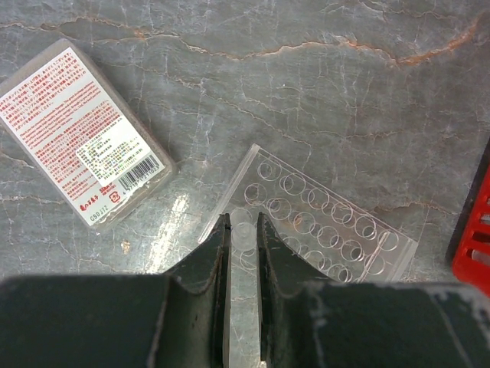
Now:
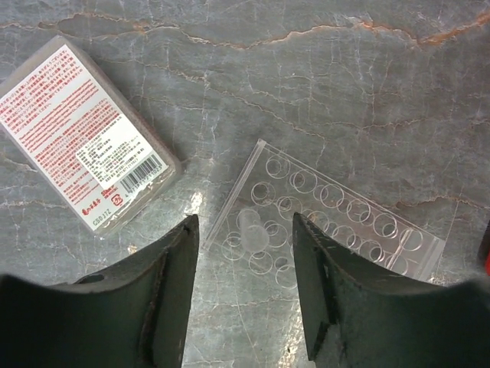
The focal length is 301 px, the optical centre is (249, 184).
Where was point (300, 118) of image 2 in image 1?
[289, 126]
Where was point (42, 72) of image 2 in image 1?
[46, 72]
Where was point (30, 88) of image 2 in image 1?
[33, 87]
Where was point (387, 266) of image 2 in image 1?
[365, 265]
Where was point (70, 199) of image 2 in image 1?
[69, 195]
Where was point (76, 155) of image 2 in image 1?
[76, 153]
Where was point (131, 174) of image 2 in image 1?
[129, 173]
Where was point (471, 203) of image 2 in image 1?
[440, 209]
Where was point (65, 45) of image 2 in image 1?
[69, 48]
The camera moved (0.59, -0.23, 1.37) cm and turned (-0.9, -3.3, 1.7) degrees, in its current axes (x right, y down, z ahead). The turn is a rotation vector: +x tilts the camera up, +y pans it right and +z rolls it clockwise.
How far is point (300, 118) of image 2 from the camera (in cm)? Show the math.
In image 1: (289, 126)
Lens distortion: small
With the camera's turn undone = (289, 126) rotated by (0.9, 3.3, -1.7) degrees = (305, 119)
Parallax in x = 305 − 300 = 5 px, too small to triangulate
Depth by eye ≈ 21.4 cm
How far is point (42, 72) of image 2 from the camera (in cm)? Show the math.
In image 1: (46, 72)
Lens distortion: small
With the camera's turn undone = (46, 72) rotated by (0.9, 3.3, -1.7) degrees = (66, 76)
Parallax in x = 66 − 42 = 24 px
Pixels from centre = 66 − 249 = -183 px
Depth = (focal length × move right − pixels from centre × move ahead) ÷ parallax = (301 × 0.59 − (-183) × 1.37) ÷ 24 = (177.59 − (-250.71)) ÷ 24 = 428.3 ÷ 24 = 17.8 cm
